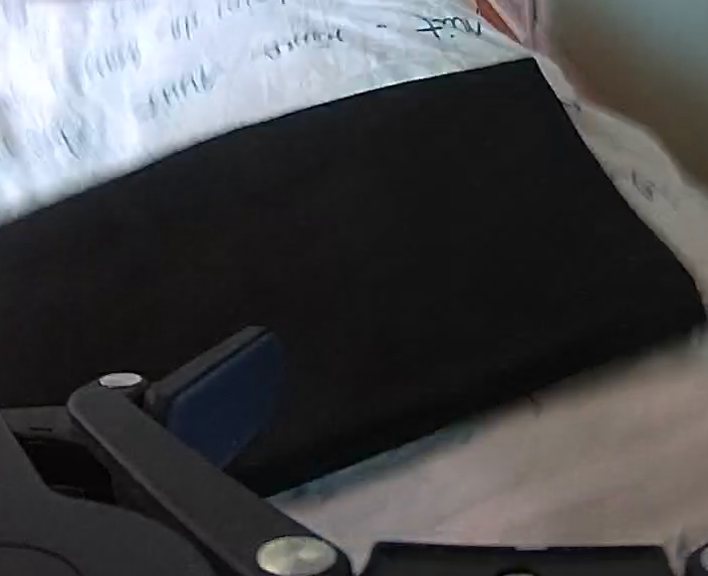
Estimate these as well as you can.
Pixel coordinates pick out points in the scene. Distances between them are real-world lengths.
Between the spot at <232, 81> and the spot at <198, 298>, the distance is 0.12 m.
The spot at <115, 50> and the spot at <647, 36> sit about 0.56 m from each other.
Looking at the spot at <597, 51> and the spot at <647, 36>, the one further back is the spot at <597, 51>.
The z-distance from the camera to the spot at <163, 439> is 0.08 m.
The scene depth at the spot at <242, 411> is 0.12 m.
